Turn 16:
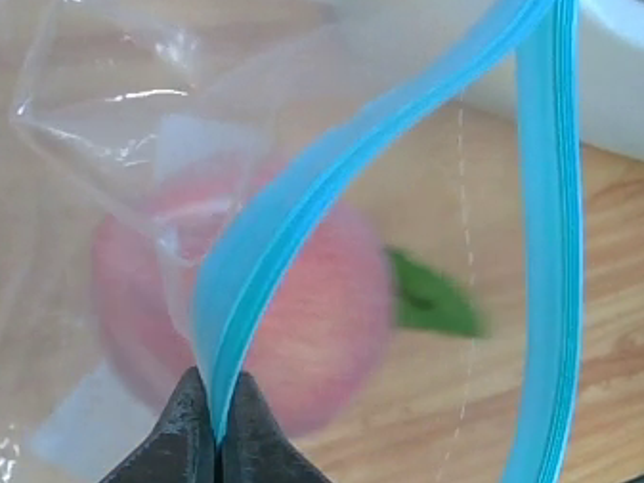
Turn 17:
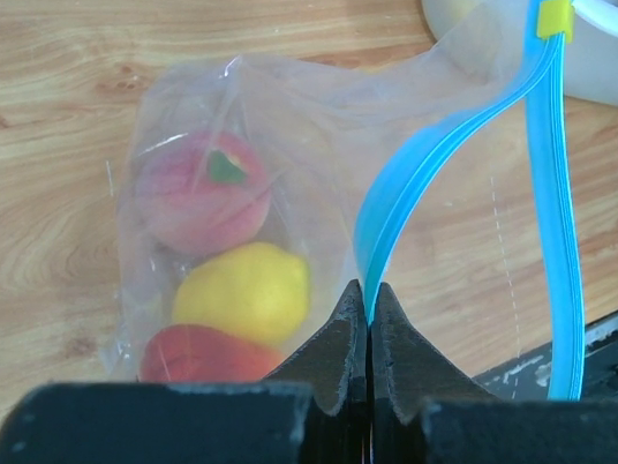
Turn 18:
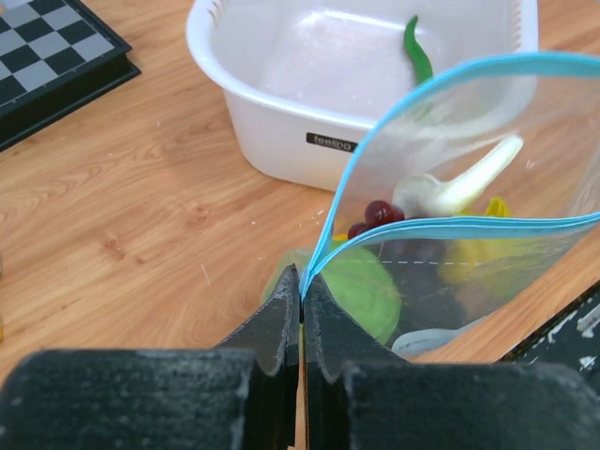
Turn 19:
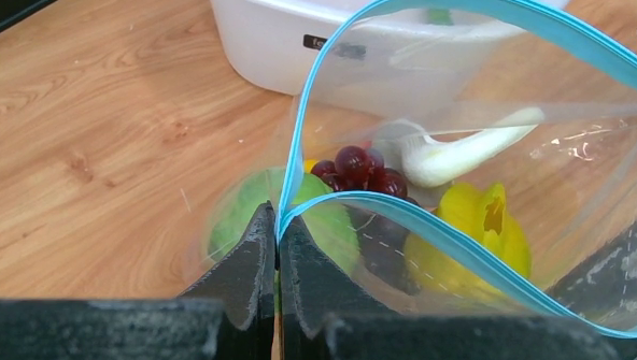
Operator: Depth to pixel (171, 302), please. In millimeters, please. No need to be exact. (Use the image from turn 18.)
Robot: 374 mm
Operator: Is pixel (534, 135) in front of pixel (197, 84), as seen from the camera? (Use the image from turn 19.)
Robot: yes
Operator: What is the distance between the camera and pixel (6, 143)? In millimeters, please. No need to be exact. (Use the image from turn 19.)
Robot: 385 mm
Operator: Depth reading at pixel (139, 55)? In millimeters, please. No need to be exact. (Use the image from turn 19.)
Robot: 434 mm
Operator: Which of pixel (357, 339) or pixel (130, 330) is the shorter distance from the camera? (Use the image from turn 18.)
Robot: pixel (357, 339)
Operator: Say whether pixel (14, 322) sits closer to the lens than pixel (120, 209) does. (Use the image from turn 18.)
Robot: yes
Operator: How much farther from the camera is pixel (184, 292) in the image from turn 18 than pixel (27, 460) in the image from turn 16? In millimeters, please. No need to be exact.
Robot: 66 mm
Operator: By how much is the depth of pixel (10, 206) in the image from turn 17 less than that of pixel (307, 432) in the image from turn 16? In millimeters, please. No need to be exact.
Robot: 64 mm
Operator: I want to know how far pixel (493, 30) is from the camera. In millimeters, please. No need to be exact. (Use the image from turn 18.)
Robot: 404 mm
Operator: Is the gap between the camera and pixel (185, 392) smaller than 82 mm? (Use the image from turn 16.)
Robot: no
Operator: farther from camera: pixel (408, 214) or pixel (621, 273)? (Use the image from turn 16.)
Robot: pixel (621, 273)
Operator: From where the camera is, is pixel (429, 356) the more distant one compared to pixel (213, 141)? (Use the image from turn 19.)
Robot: no
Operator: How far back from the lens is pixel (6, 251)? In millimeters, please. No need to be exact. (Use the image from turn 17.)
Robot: 311 mm
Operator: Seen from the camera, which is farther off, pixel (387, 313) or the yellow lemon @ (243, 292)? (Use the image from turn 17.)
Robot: the yellow lemon @ (243, 292)
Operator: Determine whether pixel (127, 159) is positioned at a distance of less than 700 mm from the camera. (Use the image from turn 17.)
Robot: yes
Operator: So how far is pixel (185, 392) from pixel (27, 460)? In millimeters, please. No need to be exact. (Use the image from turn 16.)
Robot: 216 mm
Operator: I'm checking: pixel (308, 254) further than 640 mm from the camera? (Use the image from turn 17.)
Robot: no
